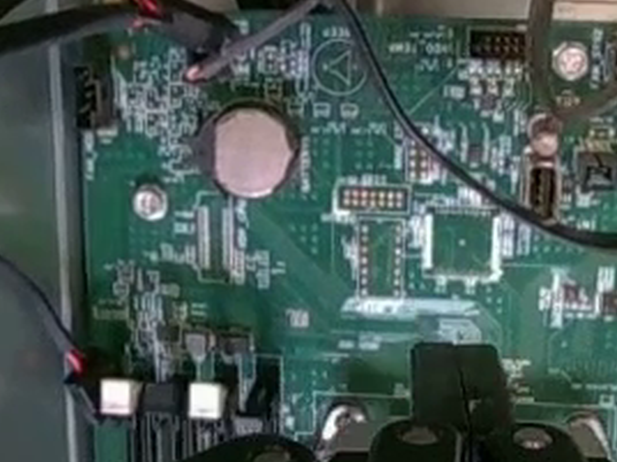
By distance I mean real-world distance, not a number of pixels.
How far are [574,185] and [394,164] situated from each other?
41 mm

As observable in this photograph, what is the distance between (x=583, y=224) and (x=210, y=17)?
9.5cm

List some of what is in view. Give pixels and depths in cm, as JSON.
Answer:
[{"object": "board", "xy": [433, 226], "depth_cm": 21.0}]

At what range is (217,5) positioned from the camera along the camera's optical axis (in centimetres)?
21.9

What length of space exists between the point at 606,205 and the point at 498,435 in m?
0.101

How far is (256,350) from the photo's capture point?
226mm

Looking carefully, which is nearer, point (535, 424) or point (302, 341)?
point (535, 424)

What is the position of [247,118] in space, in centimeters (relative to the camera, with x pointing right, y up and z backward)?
(-1.3, 2.6, -20.4)

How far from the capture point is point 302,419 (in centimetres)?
22.9

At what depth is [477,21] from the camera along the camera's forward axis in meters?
0.195

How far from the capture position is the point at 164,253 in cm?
22.2

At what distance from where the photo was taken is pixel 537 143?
18.8 cm

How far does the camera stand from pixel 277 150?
20.5 cm

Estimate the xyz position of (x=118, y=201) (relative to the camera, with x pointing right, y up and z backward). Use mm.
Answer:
(-45, 8, -220)

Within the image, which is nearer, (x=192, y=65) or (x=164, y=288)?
(x=192, y=65)

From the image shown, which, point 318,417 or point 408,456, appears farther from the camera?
point 318,417

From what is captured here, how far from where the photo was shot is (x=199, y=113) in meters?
0.210

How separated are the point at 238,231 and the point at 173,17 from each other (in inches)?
2.45
